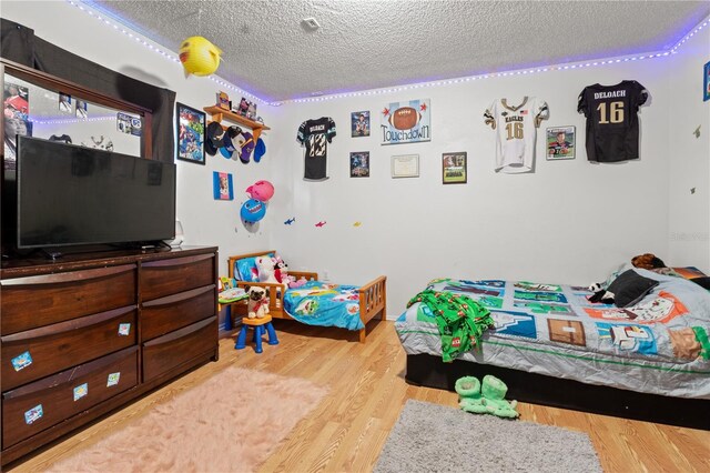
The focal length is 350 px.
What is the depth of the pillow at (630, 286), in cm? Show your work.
Edges: (615, 305), (650, 278)
Real span ≈ 33.0 cm
Apparent span = √((650 − 615)² + (305 − 278)²) = 44 px
Depth = focal length × real span / apparent span = 350 × 33.0 / 44 = 262.5 cm
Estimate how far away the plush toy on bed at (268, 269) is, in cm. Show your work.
Edges: (267, 255), (267, 283)
Real span ≈ 30.8 cm
Apparent span = 283 − 255 = 28 px
Depth = focal length × real span / apparent span = 350 × 30.8 / 28 = 385.0 cm
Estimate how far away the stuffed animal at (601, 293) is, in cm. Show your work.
Edges: (587, 297), (614, 297)
Real span ≈ 21.5 cm
Apparent span = 614 − 587 = 27 px
Depth = focal length × real span / apparent span = 350 × 21.5 / 27 = 278.7 cm
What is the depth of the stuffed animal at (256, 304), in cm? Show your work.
Edges: (258, 286), (258, 318)
Real span ≈ 29.6 cm
Apparent span = 318 − 286 = 32 px
Depth = focal length × real span / apparent span = 350 × 29.6 / 32 = 323.8 cm
